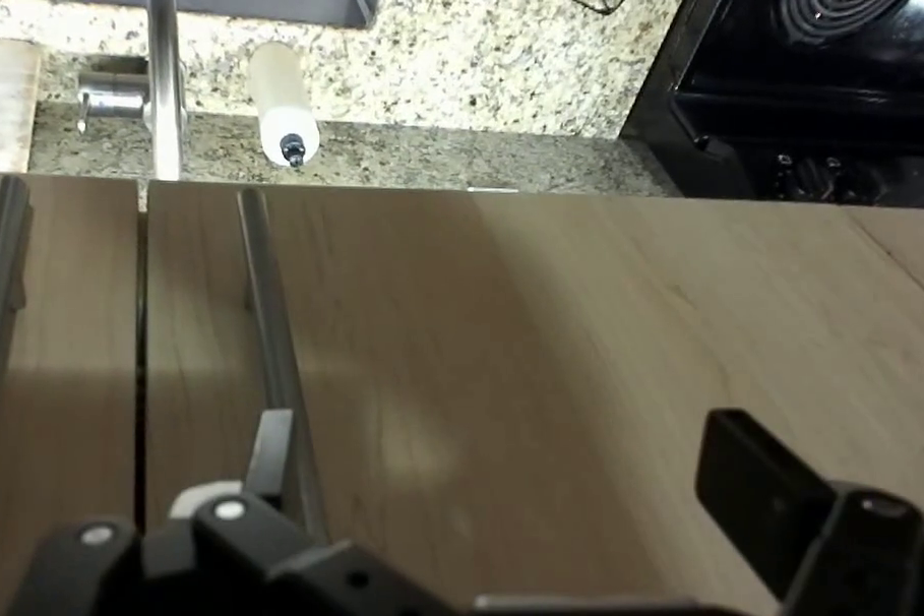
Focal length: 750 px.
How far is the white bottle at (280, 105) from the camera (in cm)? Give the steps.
Actual size ≈ 5.7 cm
Edges: (257, 111), (307, 98)
Size in pixels = √((307 − 257)² + (111 − 98)²) = 52 px
Distance = focal length × actual size ÷ size in pixels = 750 × 5.7 ÷ 52 = 82.2 cm
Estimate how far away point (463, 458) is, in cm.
27.1
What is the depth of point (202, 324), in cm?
29.5
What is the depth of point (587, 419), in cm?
29.6
